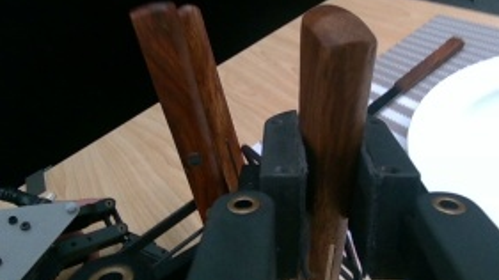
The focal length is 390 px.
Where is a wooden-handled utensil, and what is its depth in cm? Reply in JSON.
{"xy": [171, 27], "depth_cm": 14.0}
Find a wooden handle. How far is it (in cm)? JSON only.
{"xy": [327, 147], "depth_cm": 7.9}
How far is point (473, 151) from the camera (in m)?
0.297
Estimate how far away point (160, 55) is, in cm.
14.2
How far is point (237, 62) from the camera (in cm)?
53.6
